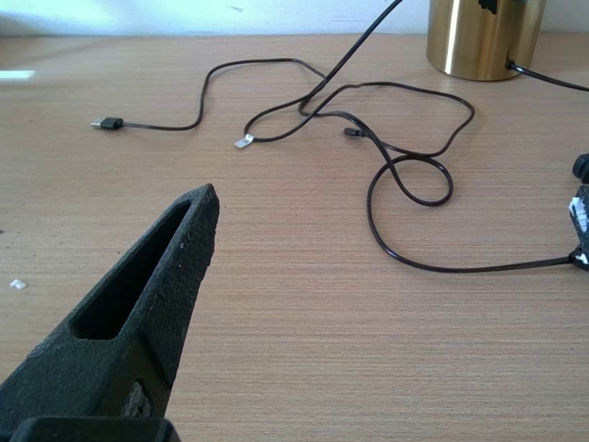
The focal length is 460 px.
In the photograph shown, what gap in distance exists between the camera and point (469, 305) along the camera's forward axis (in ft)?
1.036

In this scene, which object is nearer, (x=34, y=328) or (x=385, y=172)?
(x=34, y=328)

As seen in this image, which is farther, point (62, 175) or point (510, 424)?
point (62, 175)

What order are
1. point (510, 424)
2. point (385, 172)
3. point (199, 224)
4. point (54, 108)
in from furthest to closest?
point (54, 108)
point (385, 172)
point (510, 424)
point (199, 224)

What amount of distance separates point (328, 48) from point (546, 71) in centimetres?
26.0

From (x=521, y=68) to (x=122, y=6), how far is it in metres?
0.492

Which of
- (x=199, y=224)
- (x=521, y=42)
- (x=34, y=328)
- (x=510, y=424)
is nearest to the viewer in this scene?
(x=199, y=224)

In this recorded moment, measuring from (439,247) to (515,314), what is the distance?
0.075 meters

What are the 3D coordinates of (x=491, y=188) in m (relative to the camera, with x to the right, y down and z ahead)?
(0.173, -0.029, 0.386)

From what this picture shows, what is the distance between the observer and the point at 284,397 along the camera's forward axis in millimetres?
292

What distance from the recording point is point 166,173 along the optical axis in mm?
446

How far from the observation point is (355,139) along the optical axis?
0.448 meters

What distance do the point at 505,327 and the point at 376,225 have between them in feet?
0.415

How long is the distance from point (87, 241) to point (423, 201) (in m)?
0.277

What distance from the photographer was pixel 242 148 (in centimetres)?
45.8

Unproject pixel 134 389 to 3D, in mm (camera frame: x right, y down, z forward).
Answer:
(-25, 27, 78)

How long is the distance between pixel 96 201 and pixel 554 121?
441 millimetres

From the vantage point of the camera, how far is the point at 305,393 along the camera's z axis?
29.1 cm

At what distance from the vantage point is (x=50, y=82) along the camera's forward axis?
57.4 centimetres

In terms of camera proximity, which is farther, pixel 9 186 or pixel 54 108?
pixel 54 108

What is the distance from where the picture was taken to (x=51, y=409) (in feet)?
0.220

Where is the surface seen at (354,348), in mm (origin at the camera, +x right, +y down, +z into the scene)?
(41, 85, 306)

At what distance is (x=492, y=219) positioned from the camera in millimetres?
364
